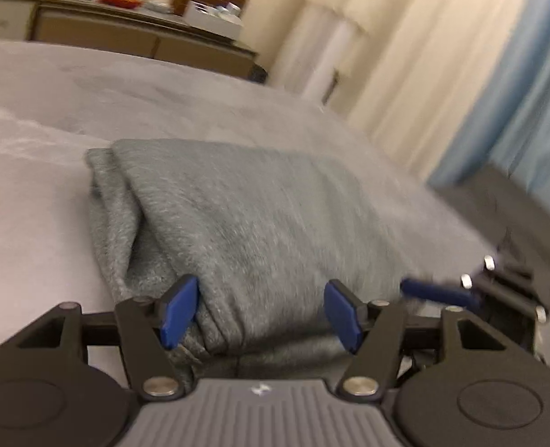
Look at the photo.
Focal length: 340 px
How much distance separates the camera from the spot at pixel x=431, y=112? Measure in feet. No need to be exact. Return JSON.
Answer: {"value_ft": 5}
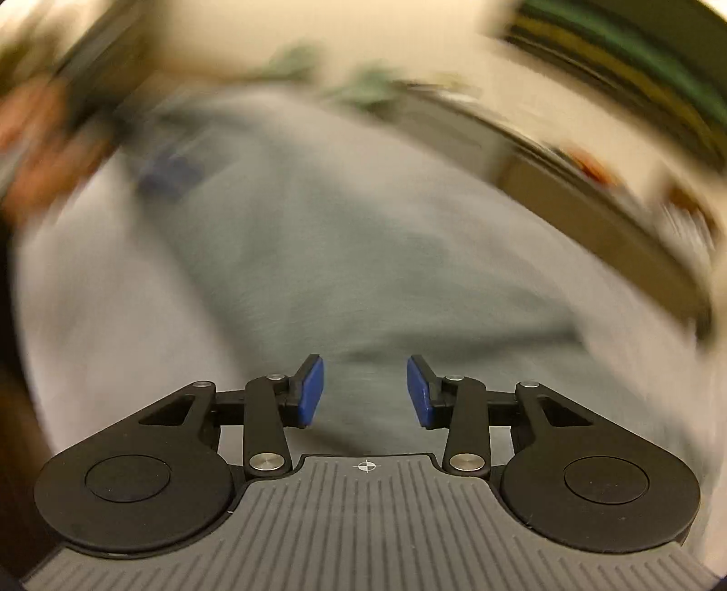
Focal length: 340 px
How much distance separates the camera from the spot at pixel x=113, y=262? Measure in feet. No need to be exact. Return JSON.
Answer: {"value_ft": 1}
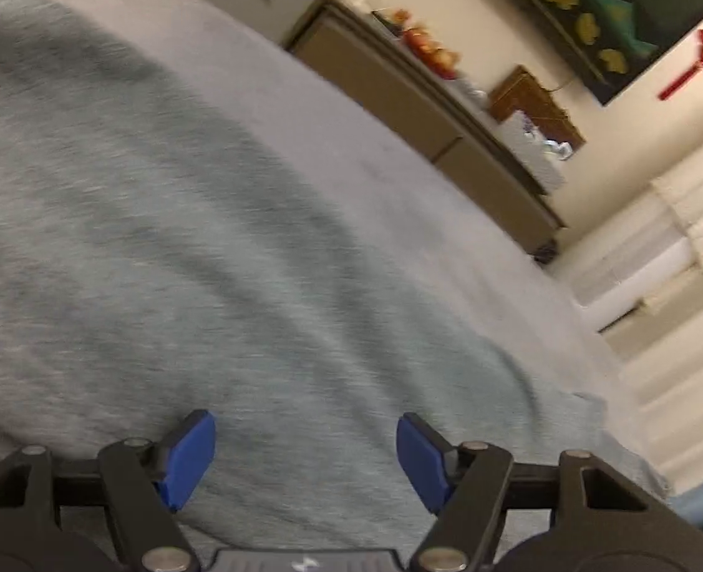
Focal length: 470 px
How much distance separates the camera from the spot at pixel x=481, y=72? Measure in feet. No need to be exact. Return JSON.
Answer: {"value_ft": 6}
